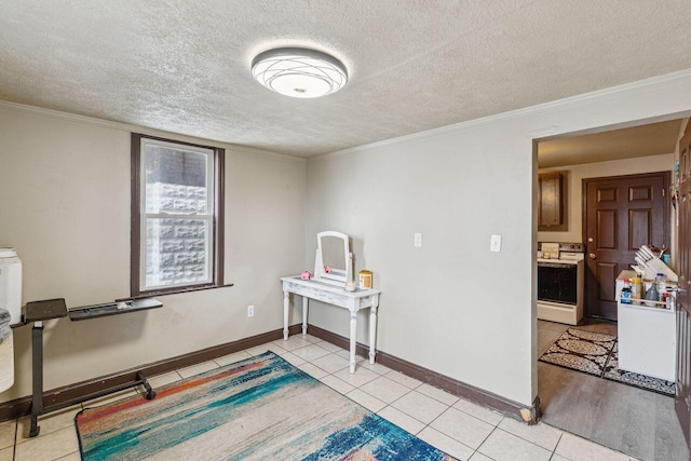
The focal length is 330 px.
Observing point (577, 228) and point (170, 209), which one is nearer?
point (170, 209)

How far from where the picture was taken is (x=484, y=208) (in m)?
2.61

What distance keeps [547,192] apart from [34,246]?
6099 mm

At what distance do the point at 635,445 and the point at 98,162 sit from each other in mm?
4361

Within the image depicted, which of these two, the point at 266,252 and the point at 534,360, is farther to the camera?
the point at 266,252

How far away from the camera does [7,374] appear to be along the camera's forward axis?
1.25 m

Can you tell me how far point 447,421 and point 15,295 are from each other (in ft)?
10.1

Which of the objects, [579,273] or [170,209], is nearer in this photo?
[170,209]

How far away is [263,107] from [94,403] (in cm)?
261

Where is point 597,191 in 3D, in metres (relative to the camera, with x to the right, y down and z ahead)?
(3.65, -0.56, 4.82)

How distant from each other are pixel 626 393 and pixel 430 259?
1923 mm

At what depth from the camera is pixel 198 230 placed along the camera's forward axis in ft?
11.3

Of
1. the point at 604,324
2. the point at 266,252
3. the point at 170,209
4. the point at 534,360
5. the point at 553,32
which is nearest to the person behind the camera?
the point at 553,32

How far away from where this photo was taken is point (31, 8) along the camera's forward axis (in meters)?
1.28

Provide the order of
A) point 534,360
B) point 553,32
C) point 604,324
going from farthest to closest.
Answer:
point 604,324 > point 534,360 > point 553,32

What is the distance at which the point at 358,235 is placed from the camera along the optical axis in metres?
3.62

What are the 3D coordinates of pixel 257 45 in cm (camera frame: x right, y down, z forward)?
(-41, -86, 154)

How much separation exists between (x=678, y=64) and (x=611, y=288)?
13.3 ft

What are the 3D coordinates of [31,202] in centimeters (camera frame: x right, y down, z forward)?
(-231, -21, 246)

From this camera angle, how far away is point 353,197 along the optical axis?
144 inches

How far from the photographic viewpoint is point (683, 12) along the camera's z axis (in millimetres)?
1271

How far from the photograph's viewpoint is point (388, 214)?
3318 mm

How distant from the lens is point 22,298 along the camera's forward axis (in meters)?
2.41
